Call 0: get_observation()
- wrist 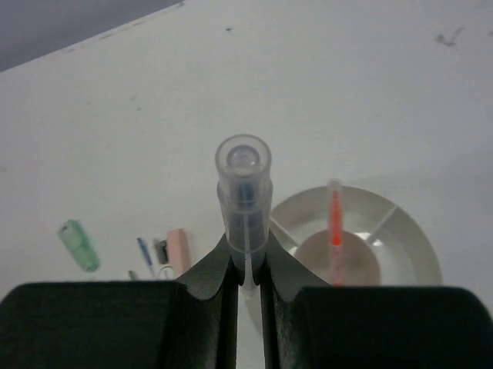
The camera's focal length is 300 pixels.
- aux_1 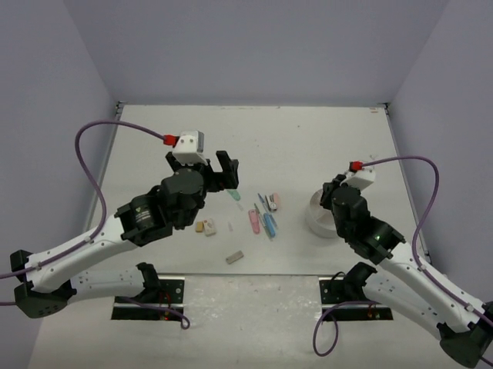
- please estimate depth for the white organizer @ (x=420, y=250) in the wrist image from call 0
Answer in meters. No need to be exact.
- About 0.23 meters.
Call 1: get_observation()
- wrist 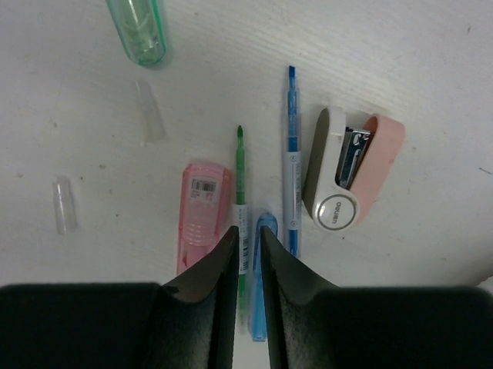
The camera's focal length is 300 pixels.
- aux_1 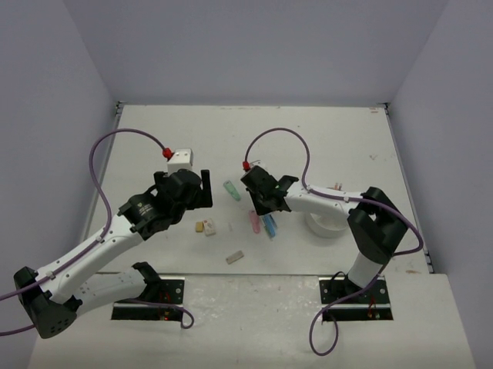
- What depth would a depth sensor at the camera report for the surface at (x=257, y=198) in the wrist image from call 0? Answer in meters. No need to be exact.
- About 0.09 meters.
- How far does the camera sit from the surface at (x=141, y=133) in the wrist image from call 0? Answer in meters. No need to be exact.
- About 0.45 meters.
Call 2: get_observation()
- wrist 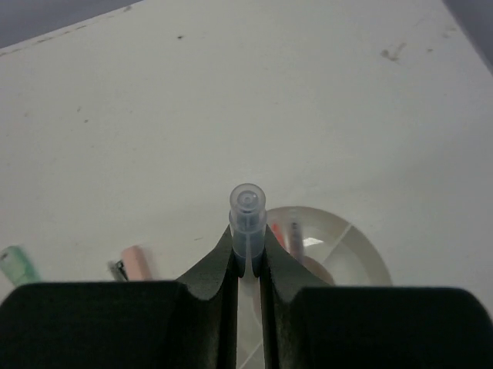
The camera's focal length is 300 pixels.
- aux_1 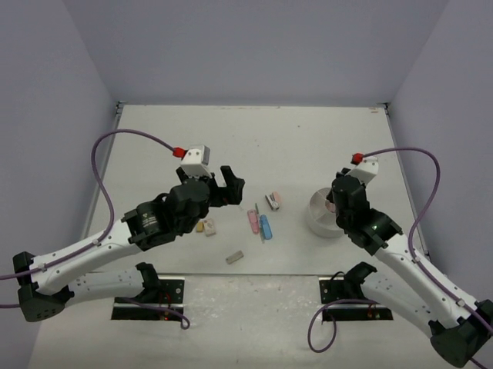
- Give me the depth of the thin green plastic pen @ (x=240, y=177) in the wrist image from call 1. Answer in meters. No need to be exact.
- About 0.18 meters.
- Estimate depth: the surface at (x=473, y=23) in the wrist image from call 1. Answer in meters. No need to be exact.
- About 0.15 meters.
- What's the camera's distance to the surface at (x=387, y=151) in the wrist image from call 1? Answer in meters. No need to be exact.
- About 0.15 meters.
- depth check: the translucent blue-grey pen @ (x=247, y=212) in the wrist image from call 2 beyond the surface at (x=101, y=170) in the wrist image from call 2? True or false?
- False.
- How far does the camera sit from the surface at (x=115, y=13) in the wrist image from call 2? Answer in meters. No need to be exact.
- About 0.51 meters.
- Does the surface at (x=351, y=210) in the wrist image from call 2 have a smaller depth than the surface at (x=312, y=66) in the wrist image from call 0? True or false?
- True.
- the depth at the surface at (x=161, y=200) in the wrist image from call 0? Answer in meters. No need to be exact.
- About 0.40 meters.
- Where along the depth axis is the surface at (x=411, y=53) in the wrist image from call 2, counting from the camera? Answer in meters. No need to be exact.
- About 0.40 meters.
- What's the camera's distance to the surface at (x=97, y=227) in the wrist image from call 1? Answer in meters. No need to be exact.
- About 0.19 meters.
